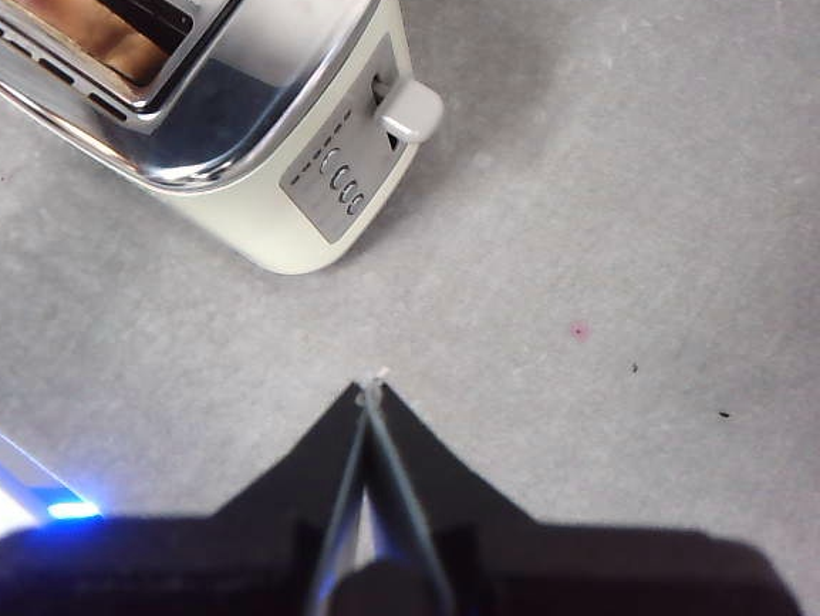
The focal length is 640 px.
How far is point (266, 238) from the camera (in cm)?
32.5
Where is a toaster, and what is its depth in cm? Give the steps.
Pixel: (230, 68)
Edges: (14, 103), (441, 103)
Size in the image = 441 − 14 = 427 px
Real size ≈ 18.5 cm
Distance = focal length × real size / size in the image = 640 × 18.5 / 427 = 27.7 cm
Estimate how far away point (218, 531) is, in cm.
5.7
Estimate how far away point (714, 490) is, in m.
0.359
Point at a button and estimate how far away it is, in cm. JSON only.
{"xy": [331, 157], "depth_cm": 29.9}
